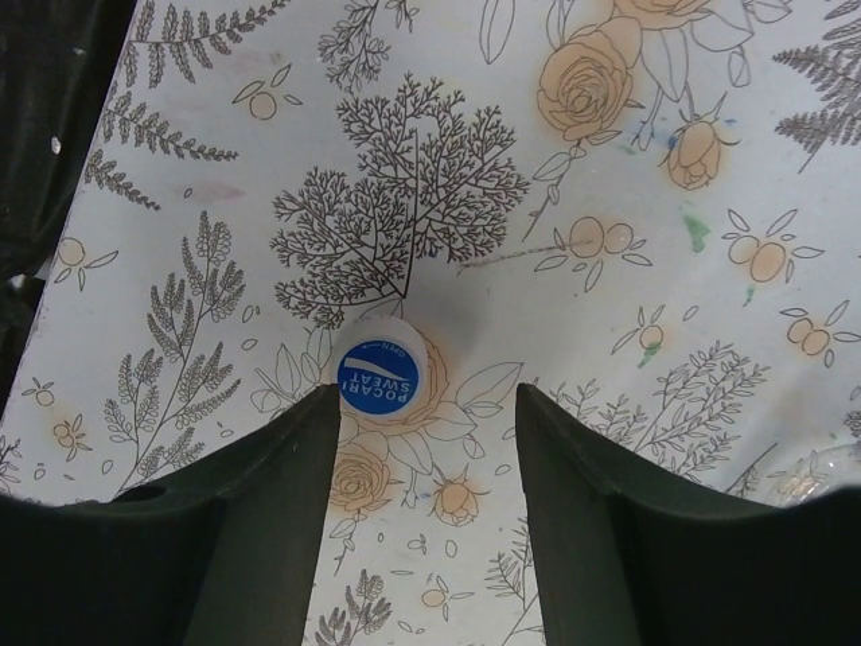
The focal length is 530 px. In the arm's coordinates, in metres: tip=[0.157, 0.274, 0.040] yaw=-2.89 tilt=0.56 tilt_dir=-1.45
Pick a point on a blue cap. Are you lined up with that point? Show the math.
Blue cap: pixel (381, 372)
Where the gripper would land: (423, 379)
Error right in the image ≈ -0.013 m
Error up in the image ≈ 0.002 m
Image right, in the arm's axes = (cos(yaw), sin(yaw)) = (cos(-2.89), sin(-2.89)) = (-0.969, -0.249)
Image up, in the arm's axes = (-sin(yaw), cos(yaw)) = (0.249, -0.969)
Move = error right * image right + error up * image up = -0.013 * (-0.969, -0.249) + 0.002 * (0.249, -0.969) = (0.013, 0.001) m
New position = tip + move = (0.157, 0.274) + (0.013, 0.001) = (0.170, 0.275) m
Length of the move = sqrt(0.013^2 + 0.001^2) = 0.013 m
Lined up (within 0.02 m)? 0.013 < 0.02, so yes
